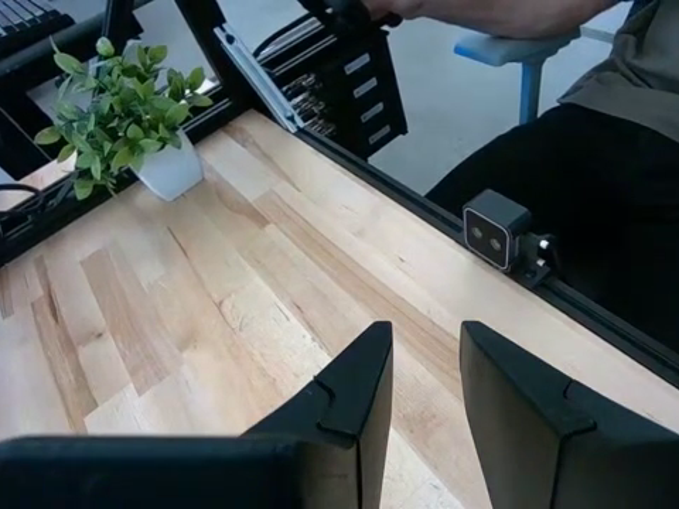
**Question:** How far in front of the end effector tip, along its axis, is the green plant near <116, 132>?
**Answer:** roughly 0.351m

**Question:** How big is the sideways gap from the hand to the green plant near <116, 132>, and which way?
**Answer:** left 0.268m

**Question:** Looking at the wrist feed, should the fingers be moved up or down to point at the green plant near <116, 132>?
**Answer:** up

